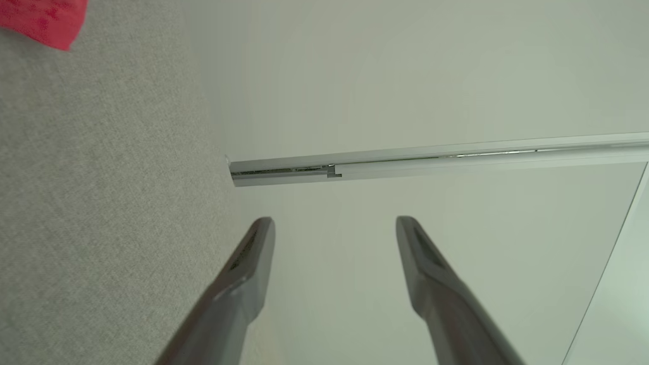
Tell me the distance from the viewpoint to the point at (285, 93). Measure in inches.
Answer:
Close to 26.9 in.
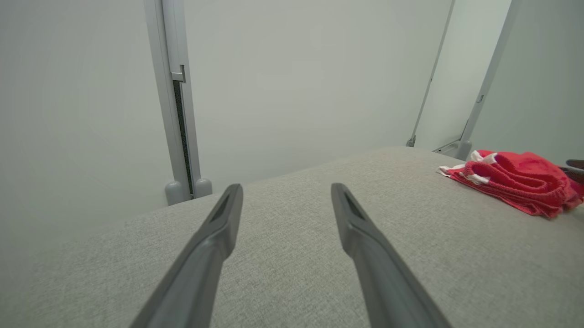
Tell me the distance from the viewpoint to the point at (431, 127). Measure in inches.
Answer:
Close to 46.4 in.
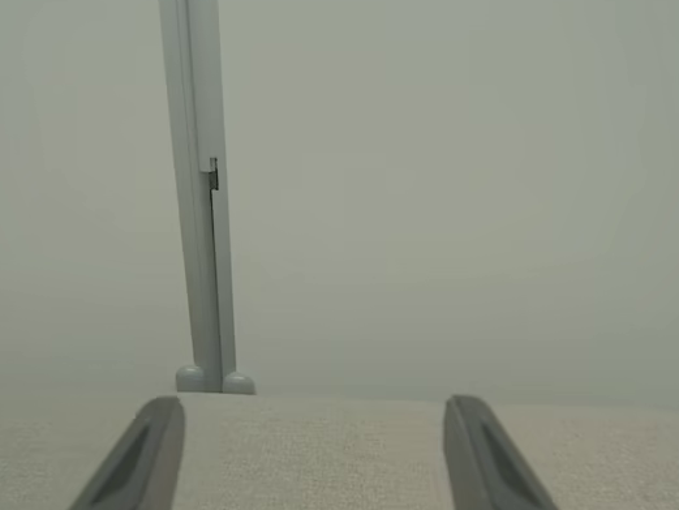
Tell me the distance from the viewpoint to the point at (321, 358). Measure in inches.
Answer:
Close to 31.3 in.
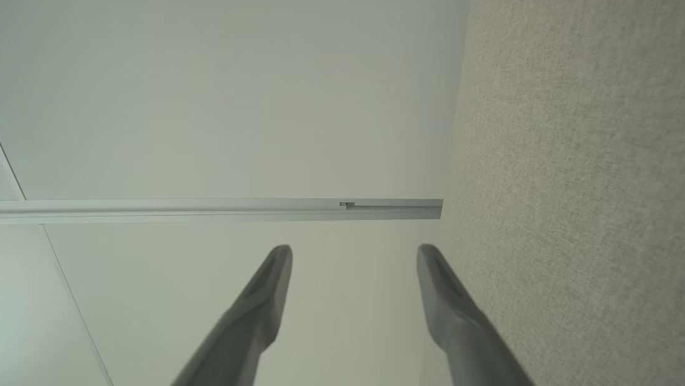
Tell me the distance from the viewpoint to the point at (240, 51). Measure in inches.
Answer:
Close to 25.0 in.
